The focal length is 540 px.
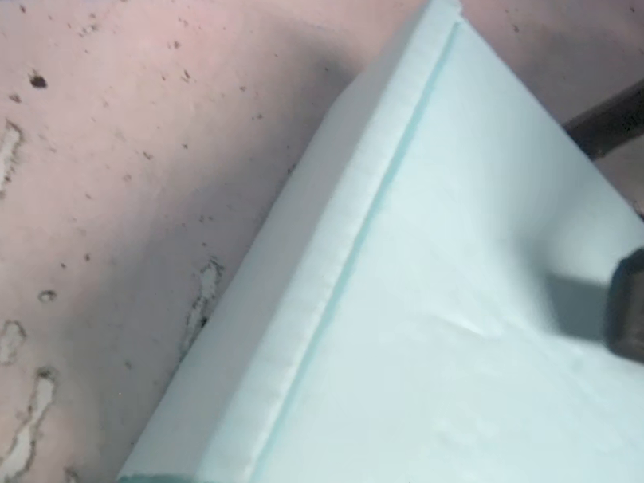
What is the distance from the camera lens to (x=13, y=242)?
0.09 metres

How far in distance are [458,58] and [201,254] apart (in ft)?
0.21

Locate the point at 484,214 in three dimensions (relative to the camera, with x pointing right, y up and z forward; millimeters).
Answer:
(28, 3, 105)

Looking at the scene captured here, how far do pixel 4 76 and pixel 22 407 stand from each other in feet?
0.20

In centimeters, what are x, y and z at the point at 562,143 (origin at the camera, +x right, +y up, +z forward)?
(4.9, 1.8, 12.8)

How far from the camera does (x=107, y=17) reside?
121mm

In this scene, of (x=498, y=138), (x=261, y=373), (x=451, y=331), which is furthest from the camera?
(x=498, y=138)

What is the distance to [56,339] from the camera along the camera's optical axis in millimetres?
91

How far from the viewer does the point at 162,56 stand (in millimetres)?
126

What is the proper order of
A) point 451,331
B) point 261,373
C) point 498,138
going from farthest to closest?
point 498,138
point 451,331
point 261,373

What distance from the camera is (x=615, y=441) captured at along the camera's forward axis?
4.18 inches

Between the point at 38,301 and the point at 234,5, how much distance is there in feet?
0.29

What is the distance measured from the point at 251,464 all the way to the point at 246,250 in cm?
6.5

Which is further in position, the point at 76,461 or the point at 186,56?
the point at 186,56

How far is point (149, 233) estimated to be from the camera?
0.11 metres

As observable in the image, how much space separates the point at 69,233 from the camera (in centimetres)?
9.9

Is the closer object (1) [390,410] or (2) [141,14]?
(1) [390,410]

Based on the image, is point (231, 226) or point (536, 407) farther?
point (231, 226)

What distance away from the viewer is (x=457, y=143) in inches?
4.24

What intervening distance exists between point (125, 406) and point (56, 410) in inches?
0.49

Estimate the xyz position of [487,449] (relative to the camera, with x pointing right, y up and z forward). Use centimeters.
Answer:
(2.6, -3.2, 8.7)

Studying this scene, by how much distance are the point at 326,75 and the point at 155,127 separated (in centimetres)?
5.5

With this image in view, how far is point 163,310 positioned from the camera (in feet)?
0.34
